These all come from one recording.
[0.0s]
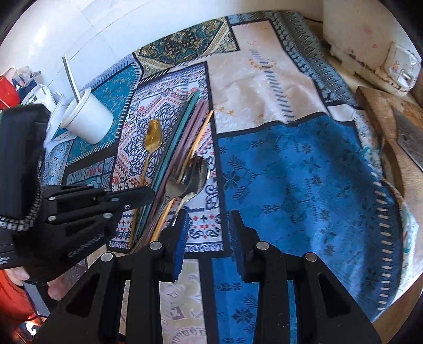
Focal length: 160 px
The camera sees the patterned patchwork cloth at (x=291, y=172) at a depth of 15 cm.
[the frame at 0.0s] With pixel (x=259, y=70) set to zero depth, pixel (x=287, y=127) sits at -5 cm.
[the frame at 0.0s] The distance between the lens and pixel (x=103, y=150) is 27 cm.
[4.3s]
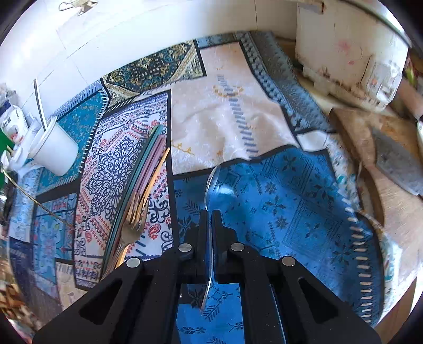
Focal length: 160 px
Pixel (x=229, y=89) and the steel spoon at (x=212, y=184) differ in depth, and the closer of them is the steel spoon at (x=212, y=184).
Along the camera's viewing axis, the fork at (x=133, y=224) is 16 cm out.
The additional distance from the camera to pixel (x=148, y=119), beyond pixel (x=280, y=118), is 5 cm.
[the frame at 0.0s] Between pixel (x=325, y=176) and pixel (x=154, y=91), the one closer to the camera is pixel (x=325, y=176).
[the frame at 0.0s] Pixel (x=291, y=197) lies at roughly 15 cm from the camera.
